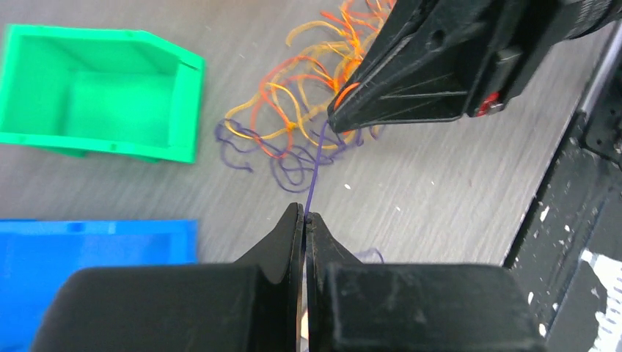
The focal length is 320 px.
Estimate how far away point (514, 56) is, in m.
0.149
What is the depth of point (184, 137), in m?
0.334
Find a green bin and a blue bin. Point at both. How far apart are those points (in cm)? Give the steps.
Green bin: pixel (102, 86), depth ≈ 38.0 cm
Blue bin: pixel (48, 249), depth ≈ 35.6 cm
Gap in the image plane ≈ 19.8 cm
Depth gap = 38.0 - 35.6 = 2.4 cm
Straight-line distance = √(gap in the image plane² + depth gap²) = √(19.8² + 2.4²) = 19.9 cm
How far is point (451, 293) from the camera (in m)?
0.033
